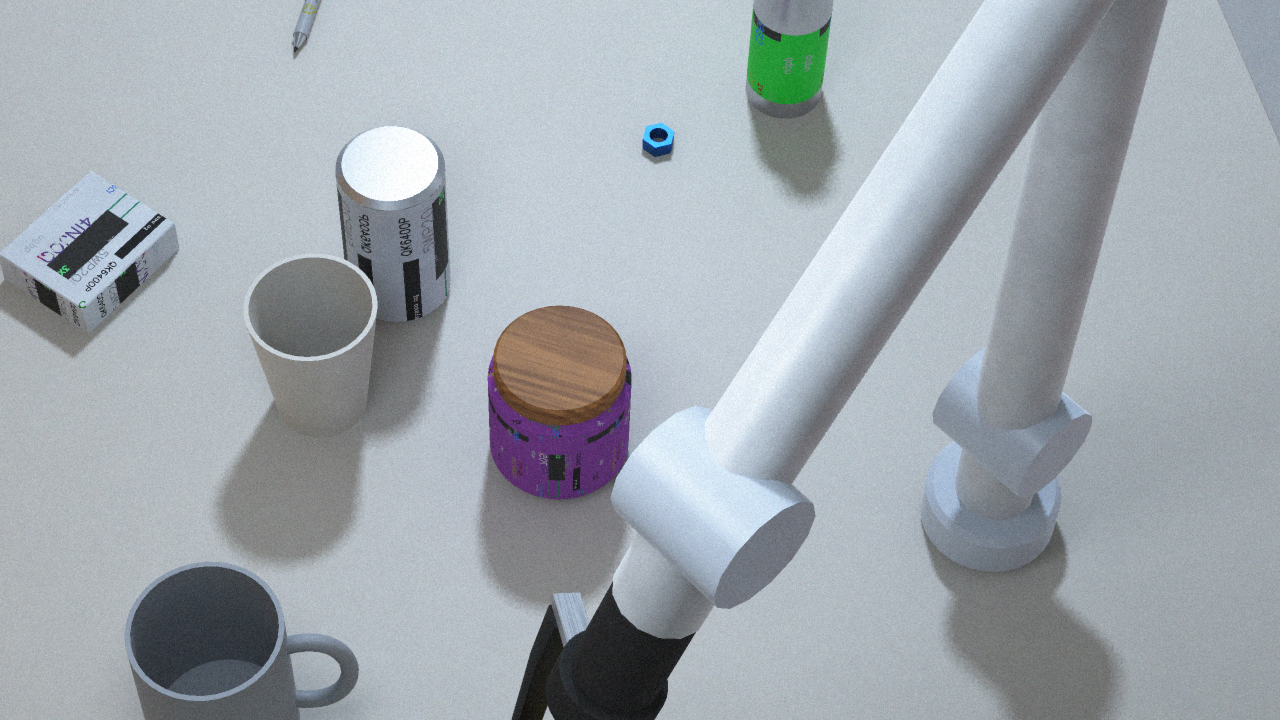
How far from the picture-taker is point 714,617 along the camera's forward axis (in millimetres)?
1543

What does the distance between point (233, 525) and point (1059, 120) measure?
0.585 m

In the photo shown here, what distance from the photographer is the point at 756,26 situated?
171.2 centimetres

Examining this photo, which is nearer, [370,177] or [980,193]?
[980,193]

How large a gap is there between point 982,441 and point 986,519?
8.2 cm

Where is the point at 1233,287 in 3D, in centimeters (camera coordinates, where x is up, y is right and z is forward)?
(4.7, 38.4, 169.4)

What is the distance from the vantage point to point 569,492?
5.164 feet

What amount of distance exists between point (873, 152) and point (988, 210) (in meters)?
0.088

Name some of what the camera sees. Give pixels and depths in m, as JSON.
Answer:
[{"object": "can", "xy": [396, 219], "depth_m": 1.568}, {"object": "jar", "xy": [559, 402], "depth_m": 1.513}]

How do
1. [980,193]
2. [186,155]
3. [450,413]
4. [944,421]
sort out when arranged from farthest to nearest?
[186,155] → [450,413] → [944,421] → [980,193]

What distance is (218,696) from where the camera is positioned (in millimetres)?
1381

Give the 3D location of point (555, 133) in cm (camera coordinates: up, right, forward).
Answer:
(15.1, -5.6, 175.2)

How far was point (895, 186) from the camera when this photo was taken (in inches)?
44.29

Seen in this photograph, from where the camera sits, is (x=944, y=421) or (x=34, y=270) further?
(x=34, y=270)

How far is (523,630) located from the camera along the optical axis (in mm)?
1534

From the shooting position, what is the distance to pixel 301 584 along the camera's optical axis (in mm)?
1547

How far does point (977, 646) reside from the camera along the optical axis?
153.7 centimetres

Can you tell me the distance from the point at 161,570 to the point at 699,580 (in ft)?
1.694
